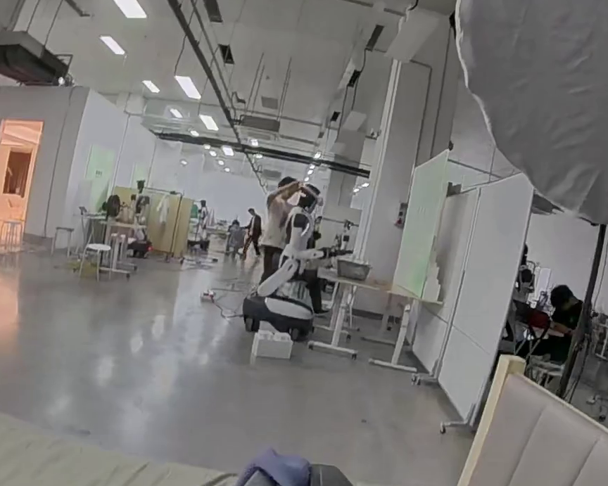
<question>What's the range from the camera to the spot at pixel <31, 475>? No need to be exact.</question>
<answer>0.6 m</answer>
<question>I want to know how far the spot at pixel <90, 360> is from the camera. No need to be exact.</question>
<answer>2.4 m</answer>
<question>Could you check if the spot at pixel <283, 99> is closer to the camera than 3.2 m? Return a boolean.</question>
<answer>false</answer>
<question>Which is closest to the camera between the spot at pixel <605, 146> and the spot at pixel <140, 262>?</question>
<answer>the spot at pixel <605, 146></answer>
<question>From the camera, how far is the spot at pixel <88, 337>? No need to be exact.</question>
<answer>2.8 m</answer>
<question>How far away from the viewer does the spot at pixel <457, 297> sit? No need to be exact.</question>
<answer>3.2 m</answer>
